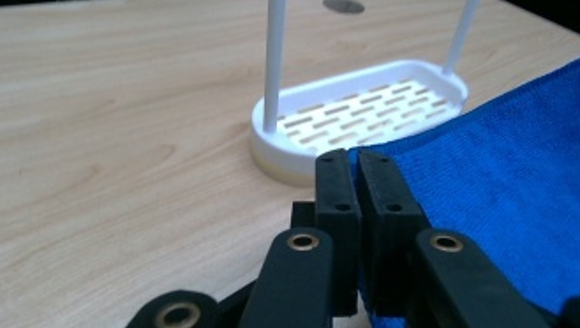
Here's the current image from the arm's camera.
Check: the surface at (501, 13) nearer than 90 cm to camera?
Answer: yes
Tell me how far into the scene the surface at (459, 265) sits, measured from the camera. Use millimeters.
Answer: The camera is 63 mm from the surface at (459, 265).
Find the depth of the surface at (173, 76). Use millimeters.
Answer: Looks like 296 mm.
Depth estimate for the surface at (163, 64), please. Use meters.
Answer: Around 0.31 m.
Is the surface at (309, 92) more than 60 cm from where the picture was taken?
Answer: no
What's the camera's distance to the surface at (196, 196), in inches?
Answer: Estimated at 8 in.
